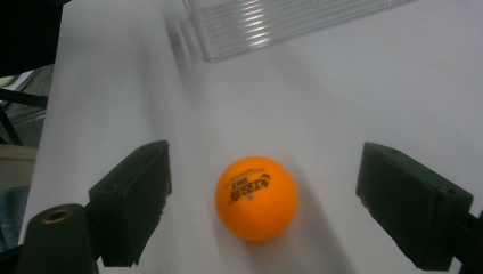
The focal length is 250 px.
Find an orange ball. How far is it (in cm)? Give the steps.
Pixel: (255, 194)
Edge pixels: (256, 156), (256, 240)
Span in pixels = 240 - 156 = 84 px
Actual span: about 3.7 cm
Depth = focal length * actual span / span in pixels = 250 * 3.7 / 84 = 11.0 cm
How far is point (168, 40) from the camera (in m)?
0.245
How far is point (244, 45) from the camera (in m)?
0.226
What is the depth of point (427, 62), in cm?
18.9
